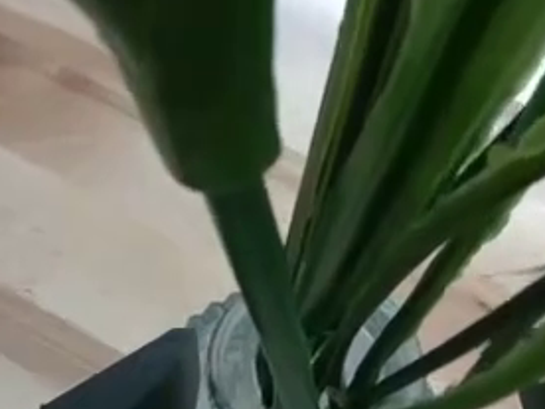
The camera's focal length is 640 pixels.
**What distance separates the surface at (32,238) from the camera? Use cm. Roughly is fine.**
23 cm.

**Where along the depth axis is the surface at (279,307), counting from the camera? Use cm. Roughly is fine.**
8 cm.

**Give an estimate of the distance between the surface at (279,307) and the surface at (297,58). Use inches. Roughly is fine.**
9 in.

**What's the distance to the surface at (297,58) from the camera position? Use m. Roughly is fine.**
0.28 m.

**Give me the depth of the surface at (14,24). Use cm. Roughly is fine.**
28 cm.

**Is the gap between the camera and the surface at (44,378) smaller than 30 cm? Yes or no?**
Yes.

